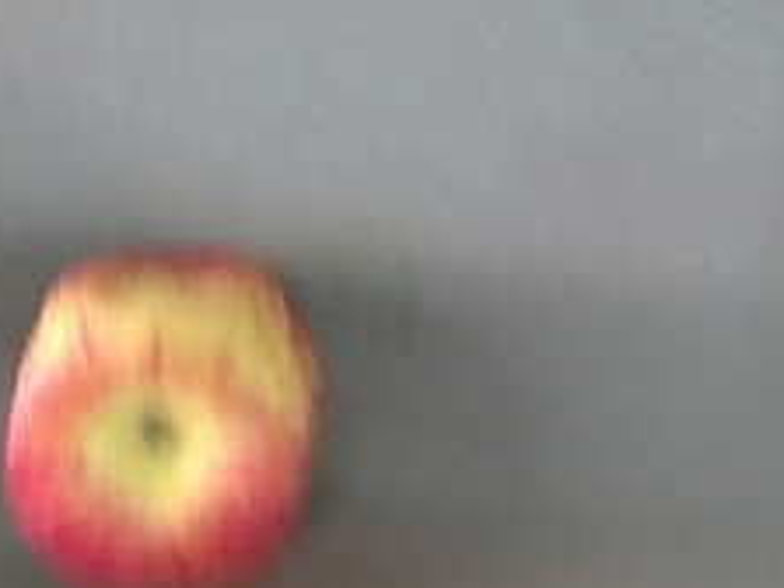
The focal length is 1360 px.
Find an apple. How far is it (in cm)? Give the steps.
Pixel: (166, 383)
Edges: (8, 425), (316, 425)
Apparent span = 316 − 8 = 308 px
Actual span ≈ 6.5 cm
Distance = focal length × actual span ÷ apparent span = 1360 × 6.5 ÷ 308 = 28.7 cm
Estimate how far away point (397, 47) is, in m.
0.323
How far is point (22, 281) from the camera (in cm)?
33.1
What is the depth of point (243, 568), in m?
0.288
